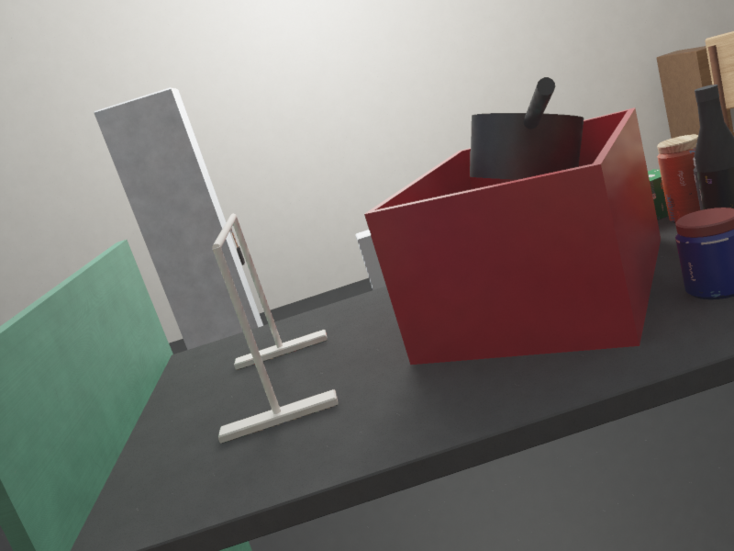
Input: How far does the pot at (525, 140) lie from the point of view of this shot? Answer in a sentence.
Output: Its depth is about 991 millimetres.
Input: Camera-to-jar at (679, 175) range? Tell me briefly.
Output: Somewhere near 1137 millimetres.
Input: How far into the scene is the bottle at (714, 151), counting from the camera? Answer in a sentence.
Output: The camera is 977 millimetres from the bottle at (714, 151).
Input: how far away is the spot at pixel (663, 233) from the camera in this shot
Answer in a sentence.
Output: It's roughly 1154 millimetres from the lens.
Input: What is the true 3D distance from the spot at pixel (326, 393) to the pot at (525, 140)? Answer in a sentence.
Output: They're about 459 millimetres apart.
Input: Looking at this photo, what's the depth of the spot at pixel (654, 182)? Answer in a sentence.
Output: I'd say 1217 millimetres.
Input: Camera distance of the spot at pixel (147, 139)? Answer in a sentence.
Output: It's 2385 millimetres away.
